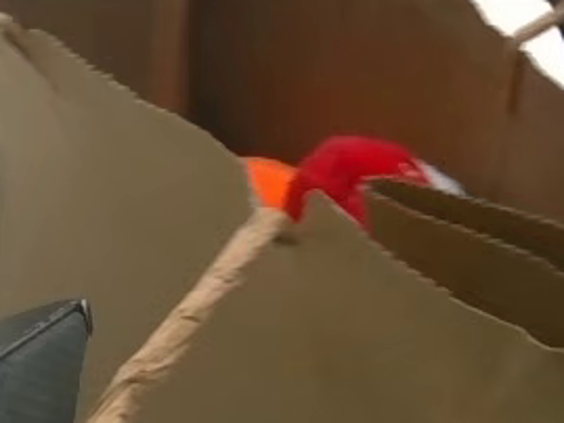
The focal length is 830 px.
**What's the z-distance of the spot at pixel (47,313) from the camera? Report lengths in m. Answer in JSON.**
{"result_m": 0.088}

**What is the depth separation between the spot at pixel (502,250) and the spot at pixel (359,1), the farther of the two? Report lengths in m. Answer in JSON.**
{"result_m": 0.123}

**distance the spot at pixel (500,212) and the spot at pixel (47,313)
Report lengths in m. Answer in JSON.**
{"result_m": 0.088}

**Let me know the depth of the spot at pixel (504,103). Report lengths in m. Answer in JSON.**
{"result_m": 0.220}

